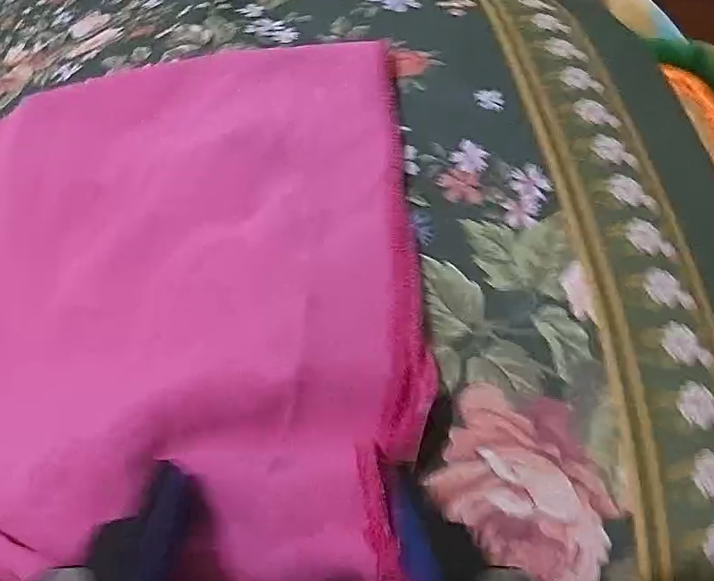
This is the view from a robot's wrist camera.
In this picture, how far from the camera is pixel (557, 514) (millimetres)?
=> It's about 119 mm away.
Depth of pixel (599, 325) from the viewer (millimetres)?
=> The camera is 147 mm from pixel (599, 325).
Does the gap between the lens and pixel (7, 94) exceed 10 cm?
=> Yep
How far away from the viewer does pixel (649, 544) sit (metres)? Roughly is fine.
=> It's 0.11 m away.
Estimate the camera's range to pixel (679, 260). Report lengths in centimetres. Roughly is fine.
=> 15 cm, roughly.
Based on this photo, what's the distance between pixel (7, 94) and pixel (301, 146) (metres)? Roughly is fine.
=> The distance is about 0.22 m.
